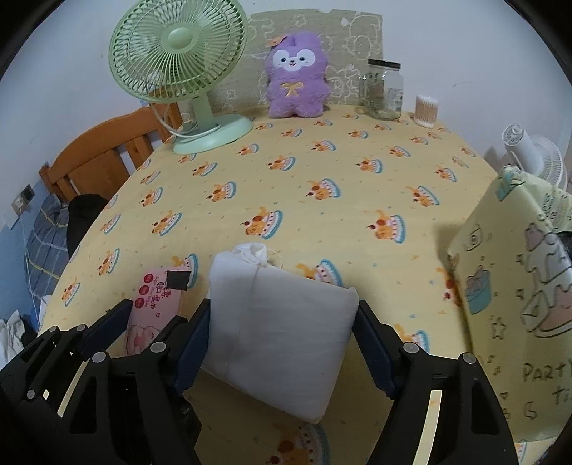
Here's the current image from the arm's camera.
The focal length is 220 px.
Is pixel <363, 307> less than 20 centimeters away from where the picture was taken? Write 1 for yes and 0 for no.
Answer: 1
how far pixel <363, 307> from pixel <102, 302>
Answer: They're about 23.7 centimeters apart.
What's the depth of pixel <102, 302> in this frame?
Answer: The camera is 16.4 centimeters from pixel <102, 302>.
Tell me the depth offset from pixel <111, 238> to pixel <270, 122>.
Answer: It's 18.3 centimeters deeper.
